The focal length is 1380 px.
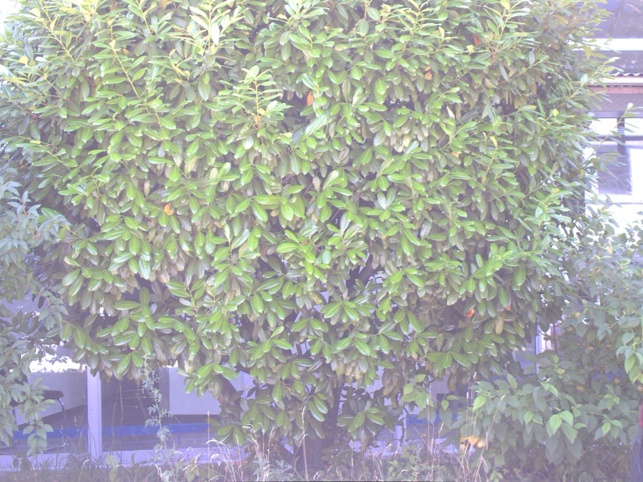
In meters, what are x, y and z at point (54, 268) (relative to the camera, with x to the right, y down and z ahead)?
(-1.40, 0.14, 7.24)

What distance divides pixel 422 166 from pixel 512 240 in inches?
28.1

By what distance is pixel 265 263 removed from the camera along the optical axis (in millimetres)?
6577

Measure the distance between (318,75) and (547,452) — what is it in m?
2.23

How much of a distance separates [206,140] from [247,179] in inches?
11.9

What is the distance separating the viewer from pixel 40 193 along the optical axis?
7.12 meters

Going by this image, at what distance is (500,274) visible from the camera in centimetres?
683

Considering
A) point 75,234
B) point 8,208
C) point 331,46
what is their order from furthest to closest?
point 8,208 > point 331,46 > point 75,234

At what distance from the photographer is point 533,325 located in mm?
7467

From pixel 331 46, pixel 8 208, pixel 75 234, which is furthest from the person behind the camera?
pixel 8 208

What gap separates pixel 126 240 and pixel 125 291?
0.29 metres

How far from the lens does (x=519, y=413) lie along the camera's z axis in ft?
22.8

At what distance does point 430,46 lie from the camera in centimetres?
675

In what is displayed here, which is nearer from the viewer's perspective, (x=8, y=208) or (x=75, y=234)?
(x=75, y=234)

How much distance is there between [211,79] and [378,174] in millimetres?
928

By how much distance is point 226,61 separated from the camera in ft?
21.4

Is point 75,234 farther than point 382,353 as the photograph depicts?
No

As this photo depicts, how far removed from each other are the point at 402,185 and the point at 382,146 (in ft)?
0.77

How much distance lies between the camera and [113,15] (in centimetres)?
671

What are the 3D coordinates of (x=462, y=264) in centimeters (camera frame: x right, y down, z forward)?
(72, 12, 703)

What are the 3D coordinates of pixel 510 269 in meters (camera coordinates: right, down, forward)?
(0.93, 0.14, 6.78)

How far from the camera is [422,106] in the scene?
687cm
